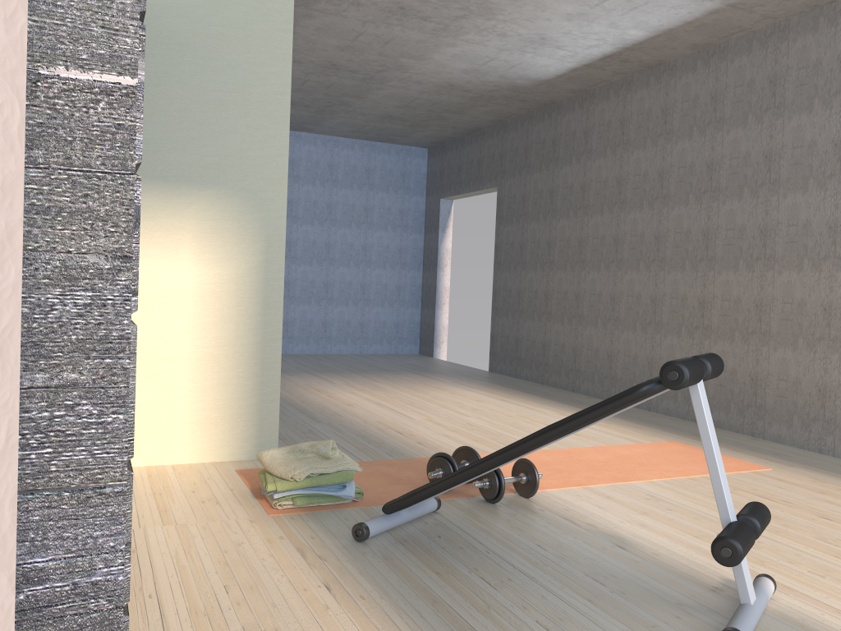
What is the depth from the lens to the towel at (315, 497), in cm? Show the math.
Edge pixels: (270, 502), (361, 490)
True size across the line of sight: about 39.9 cm
Apparent size = sqrt((361 - 270)^2 + (502 - 490)^2) = 92 px
Focal length: about 730 px
Depth = focal length * true size / apparent size = 730 * 39.9 / 92 = 316.6 cm
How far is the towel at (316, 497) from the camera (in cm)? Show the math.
Edge pixels: (269, 501), (363, 493)
True size across the line of sight: about 40.8 cm
Apparent size = sqrt((363 - 269)^2 + (501 - 493)^2) = 94 px
Depth = focal length * true size / apparent size = 730 * 40.8 / 94 = 316.9 cm
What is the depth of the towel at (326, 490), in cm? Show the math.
Edge pixels: (269, 496), (354, 483)
True size across the line of sight: about 37.0 cm
Apparent size = sqrt((354 - 269)^2 + (496 - 483)^2) = 86 px
Depth = focal length * true size / apparent size = 730 * 37.0 / 86 = 314.1 cm
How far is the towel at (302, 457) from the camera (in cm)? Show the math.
Edge pixels: (257, 455), (361, 469)
True size across the line of sight: about 45.3 cm
Apparent size = sqrt((361 - 257)^2 + (469 - 455)^2) = 105 px
Depth = focal length * true size / apparent size = 730 * 45.3 / 105 = 314.9 cm
